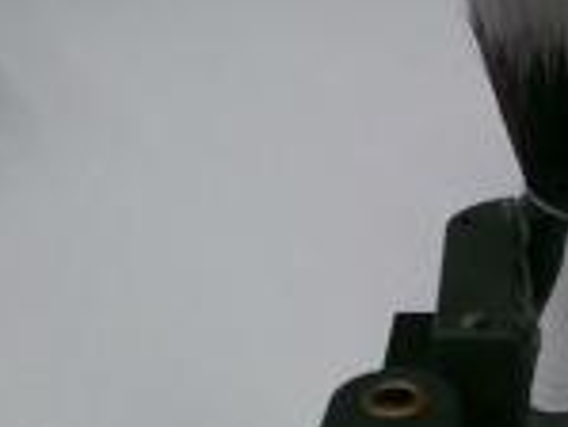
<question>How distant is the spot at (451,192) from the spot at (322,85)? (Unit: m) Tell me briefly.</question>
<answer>About 0.080 metres, straight-line.</answer>
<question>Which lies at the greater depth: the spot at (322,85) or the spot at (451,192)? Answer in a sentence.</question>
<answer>I'd go with the spot at (322,85).</answer>
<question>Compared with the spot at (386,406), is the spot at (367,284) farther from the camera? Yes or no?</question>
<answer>yes</answer>
